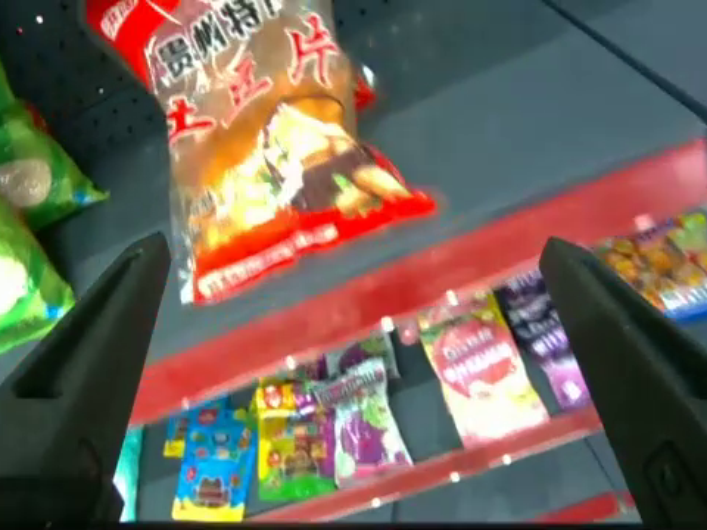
**Under 0.2 m from the camera, point (168,218)?**
No.

**Point (542,324) is less than 1.1 m from camera, true?**
Yes.

**I need to know if point (137,117) is closer than 1 m to the camera.**
Yes.

**How do point (508,352) and point (195,223) compare, which is closer to the camera?**
point (195,223)

